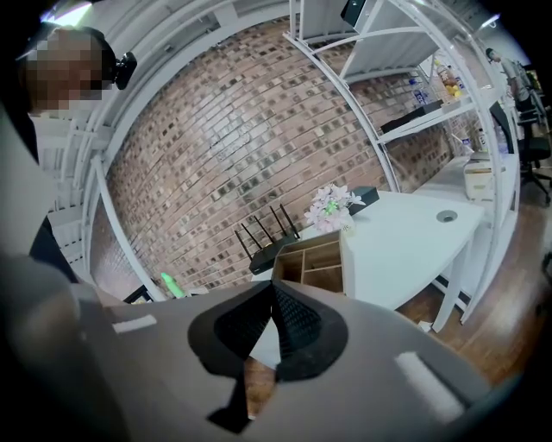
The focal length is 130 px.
i need the depth for the spot at (371,247)
Give it in inches. Roughly is fine. Answer in JSON.

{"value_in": 13}

Estimate how far from the lens the spot at (396,205) is. Give it in inches. Roughly is fine. Answer in JSON.

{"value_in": 16}

Distance of the spot at (274,196) from camera < 60 in? Answer in JSON.

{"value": true}

Compared with the spot at (237,277), is the spot at (297,104) farther from the camera? Answer in JSON.

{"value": false}

How far do you reckon the spot at (219,236) is from the spot at (396,205)? Give it in inches. Roughly is fine. Answer in JSON.

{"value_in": 38}

